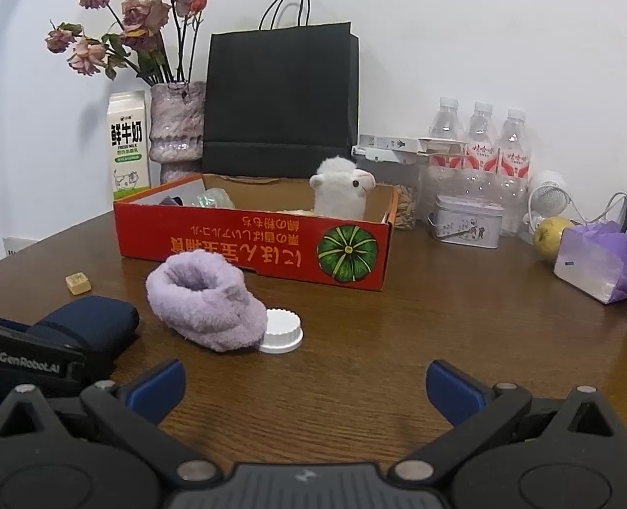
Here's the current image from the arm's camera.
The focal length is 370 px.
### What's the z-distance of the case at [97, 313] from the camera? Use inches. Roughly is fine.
9 in

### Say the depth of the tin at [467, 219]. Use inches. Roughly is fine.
20 in

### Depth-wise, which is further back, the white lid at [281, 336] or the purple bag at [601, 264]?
The purple bag

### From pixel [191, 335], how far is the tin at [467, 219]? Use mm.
421 mm

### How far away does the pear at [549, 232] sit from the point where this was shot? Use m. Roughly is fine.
0.45 m

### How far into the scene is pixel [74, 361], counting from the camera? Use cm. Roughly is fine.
16 cm

